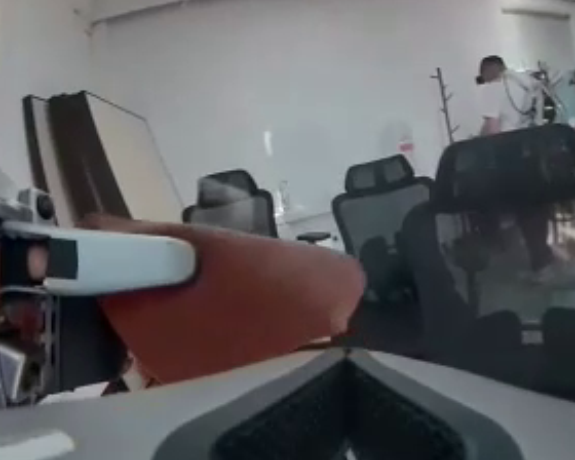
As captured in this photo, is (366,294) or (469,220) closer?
(469,220)

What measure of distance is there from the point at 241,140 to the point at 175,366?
8.358 feet

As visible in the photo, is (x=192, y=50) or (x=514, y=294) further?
(x=192, y=50)

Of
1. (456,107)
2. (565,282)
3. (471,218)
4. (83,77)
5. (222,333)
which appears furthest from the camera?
(456,107)

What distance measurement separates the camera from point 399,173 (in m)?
1.475

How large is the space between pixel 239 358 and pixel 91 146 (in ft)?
6.346

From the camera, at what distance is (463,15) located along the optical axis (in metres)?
2.434

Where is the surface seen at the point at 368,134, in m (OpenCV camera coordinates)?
(0.688, -0.832, 2.548)

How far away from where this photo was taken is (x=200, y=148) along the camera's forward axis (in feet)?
8.420

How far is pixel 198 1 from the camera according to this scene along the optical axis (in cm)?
236.2

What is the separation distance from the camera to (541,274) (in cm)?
49.5

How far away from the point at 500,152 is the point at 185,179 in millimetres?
2435

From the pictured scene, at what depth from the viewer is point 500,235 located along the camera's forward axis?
56.6 centimetres

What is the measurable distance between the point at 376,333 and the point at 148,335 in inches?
39.98

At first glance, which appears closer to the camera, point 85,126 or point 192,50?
point 85,126

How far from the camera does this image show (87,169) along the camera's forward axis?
168.1 cm

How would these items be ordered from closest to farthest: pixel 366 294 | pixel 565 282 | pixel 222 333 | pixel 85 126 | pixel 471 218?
pixel 222 333 < pixel 565 282 < pixel 471 218 < pixel 366 294 < pixel 85 126

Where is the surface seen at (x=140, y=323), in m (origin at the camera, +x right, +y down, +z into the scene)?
(-0.084, 0.053, 0.175)

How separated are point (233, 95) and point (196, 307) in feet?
8.661

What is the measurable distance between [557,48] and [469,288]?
167.11 inches

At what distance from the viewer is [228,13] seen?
239.1cm

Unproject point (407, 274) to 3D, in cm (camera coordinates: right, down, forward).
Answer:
(54.7, 21.4, 136.3)

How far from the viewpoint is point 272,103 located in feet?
8.266
